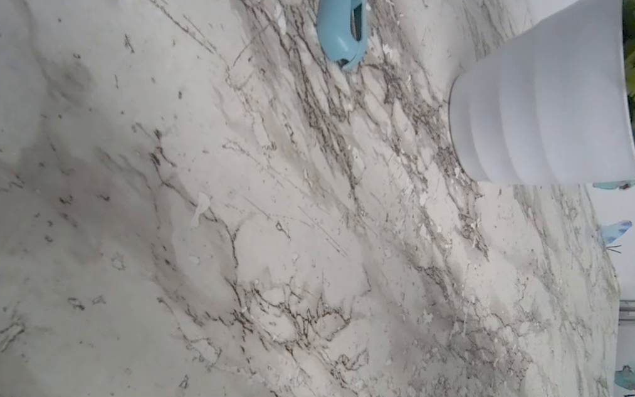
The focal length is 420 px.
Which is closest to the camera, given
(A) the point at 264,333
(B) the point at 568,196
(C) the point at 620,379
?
(A) the point at 264,333

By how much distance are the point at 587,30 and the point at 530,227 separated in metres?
0.249

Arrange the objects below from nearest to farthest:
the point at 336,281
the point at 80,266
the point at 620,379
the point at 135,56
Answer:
the point at 80,266 → the point at 135,56 → the point at 336,281 → the point at 620,379

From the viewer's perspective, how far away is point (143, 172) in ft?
0.549

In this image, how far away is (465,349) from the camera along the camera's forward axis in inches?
14.06

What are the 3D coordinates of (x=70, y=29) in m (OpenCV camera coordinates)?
(-0.091, -0.057, 0.156)

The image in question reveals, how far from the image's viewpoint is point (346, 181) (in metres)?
0.267

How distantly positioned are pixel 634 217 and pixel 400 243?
0.650 meters

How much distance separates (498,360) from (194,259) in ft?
1.123

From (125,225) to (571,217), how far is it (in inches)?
25.91

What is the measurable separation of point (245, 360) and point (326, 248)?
80mm

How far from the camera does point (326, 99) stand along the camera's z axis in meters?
0.263

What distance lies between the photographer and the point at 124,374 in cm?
14.7

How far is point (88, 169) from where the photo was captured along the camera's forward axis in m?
0.151

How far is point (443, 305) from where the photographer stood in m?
0.339

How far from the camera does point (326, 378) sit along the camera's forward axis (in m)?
0.229

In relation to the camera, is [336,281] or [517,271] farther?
[517,271]

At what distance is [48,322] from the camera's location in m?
0.131

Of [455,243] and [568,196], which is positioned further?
[568,196]

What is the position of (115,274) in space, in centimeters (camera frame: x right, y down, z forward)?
(-7.8, 2.7, 15.2)

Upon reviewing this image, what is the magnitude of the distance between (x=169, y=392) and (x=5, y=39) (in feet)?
0.437

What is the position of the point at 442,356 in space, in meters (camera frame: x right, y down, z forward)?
(0.095, 0.116, 0.327)

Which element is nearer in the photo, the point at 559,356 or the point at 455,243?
the point at 455,243
